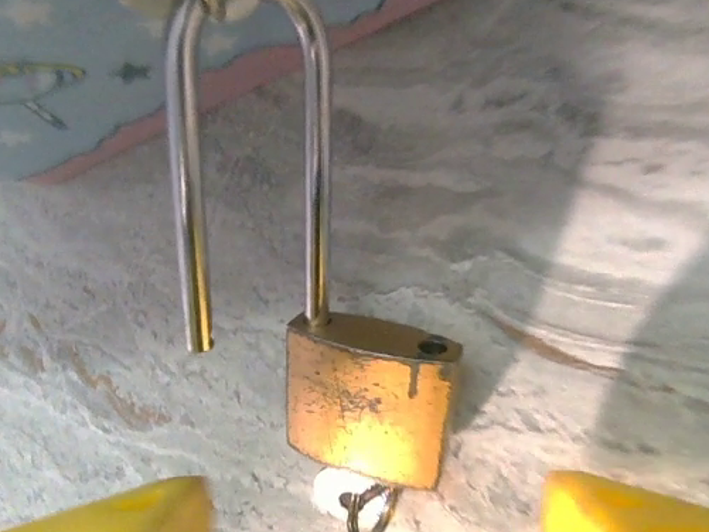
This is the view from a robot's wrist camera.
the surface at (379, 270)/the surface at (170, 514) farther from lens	surface at (379, 270)
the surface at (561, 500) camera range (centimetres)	8.3
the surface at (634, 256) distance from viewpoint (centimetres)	9.3
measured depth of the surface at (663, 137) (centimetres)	9.2
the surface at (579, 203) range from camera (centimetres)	9.6
